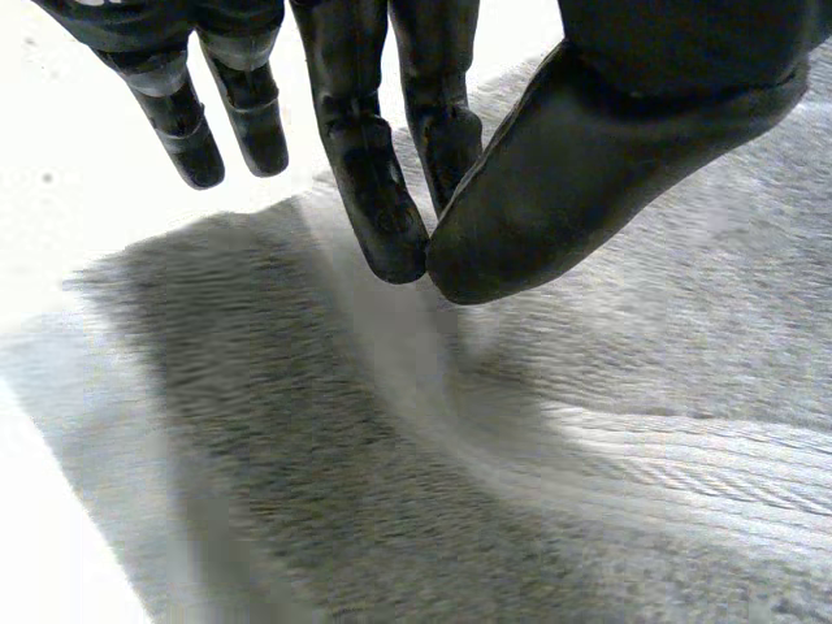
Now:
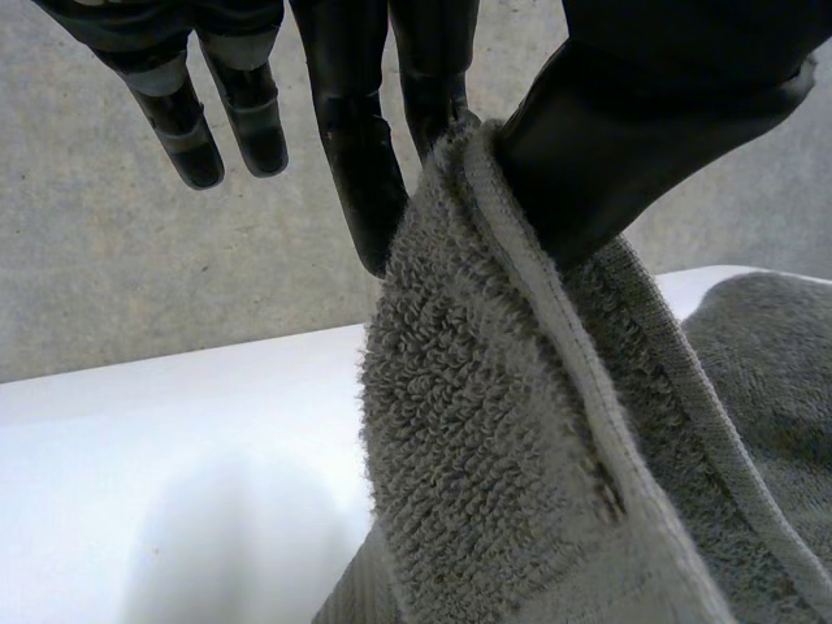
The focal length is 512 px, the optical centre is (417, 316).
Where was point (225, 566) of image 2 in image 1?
[93, 456]
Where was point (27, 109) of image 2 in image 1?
out of view
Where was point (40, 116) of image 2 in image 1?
out of view
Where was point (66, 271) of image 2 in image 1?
out of view
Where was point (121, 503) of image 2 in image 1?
out of view
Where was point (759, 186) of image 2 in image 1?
out of view
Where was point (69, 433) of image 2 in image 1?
out of view
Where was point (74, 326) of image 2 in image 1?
out of view
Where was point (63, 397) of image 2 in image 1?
out of view
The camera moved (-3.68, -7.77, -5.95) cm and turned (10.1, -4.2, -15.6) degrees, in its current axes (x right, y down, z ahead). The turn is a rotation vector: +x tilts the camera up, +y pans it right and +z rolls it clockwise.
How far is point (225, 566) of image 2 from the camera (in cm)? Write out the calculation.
In image 1: (93, 456)
Lens distortion: small
Without the rotation = (93, 456) rotated by (-10.1, 4.2, 15.6) degrees = (91, 458)
Disparity in x = 91 - 225 = -134 px
Pixels from centre = 91 - 417 = -326 px
Depth = (focal length * move right - pixels from centre * move ahead) / disparity = (512 * (-3.68) - (-326) * (-5.95)) / (-134) = (-1884.16 - 1939.7) / (-134) = -3823.86 / (-134) = 28.5 cm
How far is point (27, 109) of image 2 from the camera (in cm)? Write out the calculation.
In image 1: out of view, so can't triangulate
Depth by eye: about 51.8 cm
